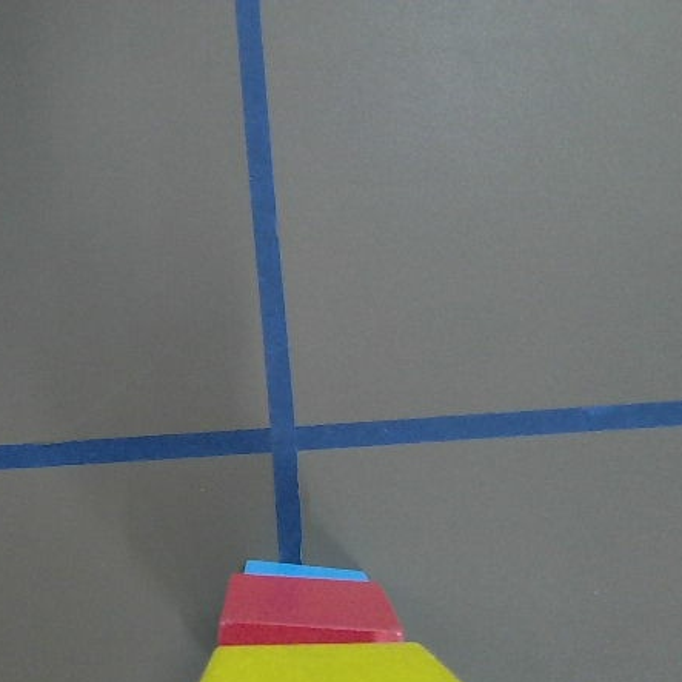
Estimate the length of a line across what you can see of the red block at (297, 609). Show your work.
Real span: about 5.1 cm
Edge pixels: (223, 609), (393, 609)
Span in pixels = 393 - 223 = 170 px
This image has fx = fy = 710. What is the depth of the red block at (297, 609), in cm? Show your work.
Distance = focal length * real span / span in pixels = 710 * 5.1 / 170 = 21.3 cm
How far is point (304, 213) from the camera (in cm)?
29.0
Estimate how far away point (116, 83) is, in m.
0.29
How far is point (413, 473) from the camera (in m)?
0.29
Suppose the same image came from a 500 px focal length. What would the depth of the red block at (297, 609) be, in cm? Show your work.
Distance = focal length * real span / span in pixels = 500 * 5.1 / 170 = 15.0 cm
